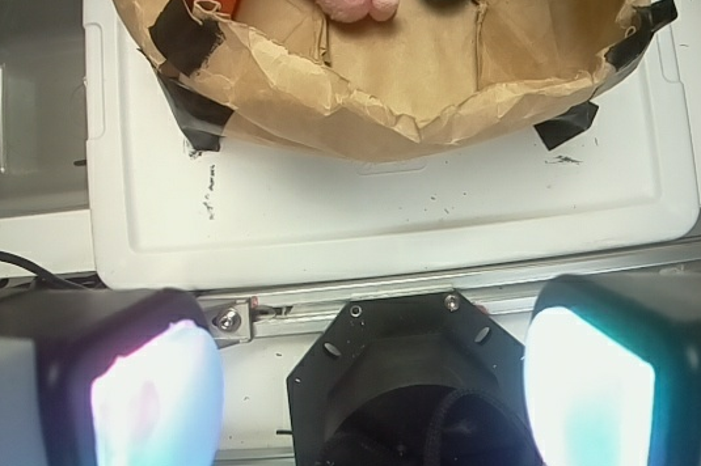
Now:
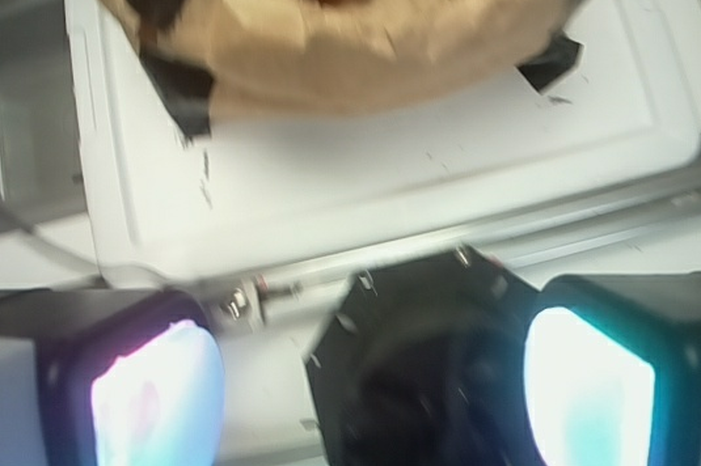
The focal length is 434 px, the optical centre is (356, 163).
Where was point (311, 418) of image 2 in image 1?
[287, 430]
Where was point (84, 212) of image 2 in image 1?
[85, 208]
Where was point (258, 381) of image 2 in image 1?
[241, 390]
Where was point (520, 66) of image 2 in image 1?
[537, 124]
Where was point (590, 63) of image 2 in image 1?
[603, 125]
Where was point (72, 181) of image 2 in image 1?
[75, 166]
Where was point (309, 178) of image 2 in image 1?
[313, 206]
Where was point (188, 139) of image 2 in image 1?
[196, 150]
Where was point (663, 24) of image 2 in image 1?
[681, 95]
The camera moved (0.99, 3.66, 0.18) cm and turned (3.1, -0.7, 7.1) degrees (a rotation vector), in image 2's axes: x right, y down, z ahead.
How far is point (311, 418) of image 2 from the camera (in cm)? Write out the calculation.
In image 1: (287, 430)
Lens distortion: too large to triangulate
Estimated depth ≈ 28.3 cm
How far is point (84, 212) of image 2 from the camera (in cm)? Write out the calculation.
In image 1: (85, 208)
Lens distortion: too large to triangulate
Estimated depth ≈ 29.7 cm
